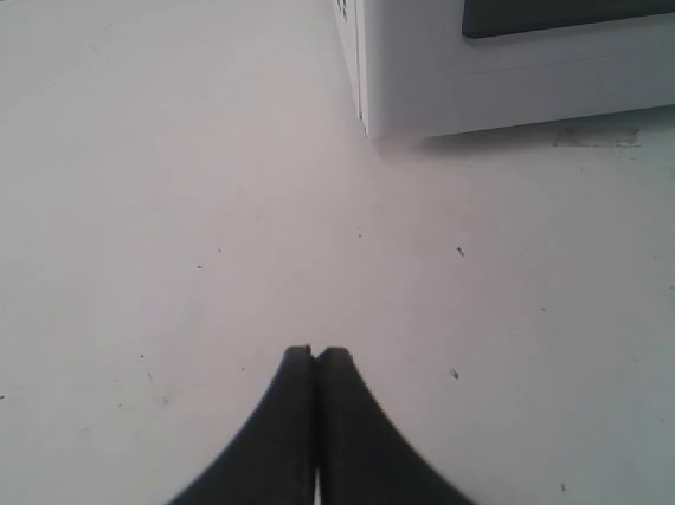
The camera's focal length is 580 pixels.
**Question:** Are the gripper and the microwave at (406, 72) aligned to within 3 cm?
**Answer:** no

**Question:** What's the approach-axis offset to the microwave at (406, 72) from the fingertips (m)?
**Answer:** about 0.241 m

